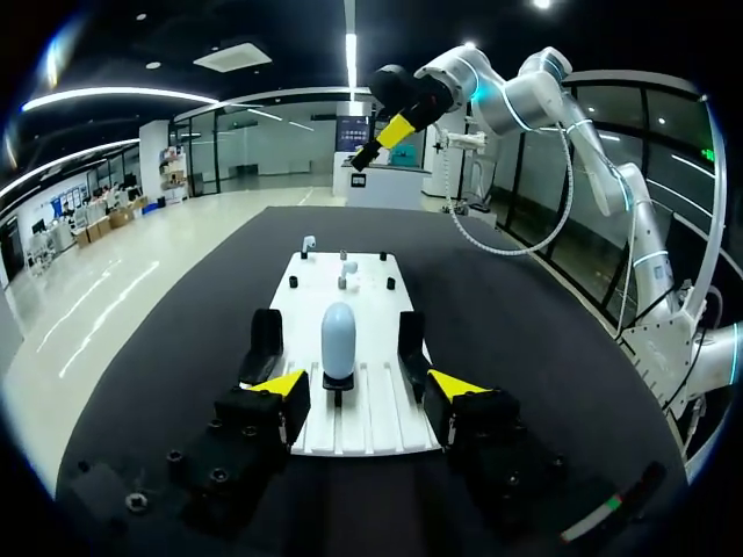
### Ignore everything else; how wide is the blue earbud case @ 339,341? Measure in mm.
About 22mm.

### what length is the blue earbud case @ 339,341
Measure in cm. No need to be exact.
About 5cm.

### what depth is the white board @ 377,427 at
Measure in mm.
About 144mm.

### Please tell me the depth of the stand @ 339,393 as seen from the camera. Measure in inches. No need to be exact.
About 6in.

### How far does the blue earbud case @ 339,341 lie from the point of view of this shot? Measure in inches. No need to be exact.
About 6in.

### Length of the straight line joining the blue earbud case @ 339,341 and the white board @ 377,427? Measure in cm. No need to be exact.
About 7cm.

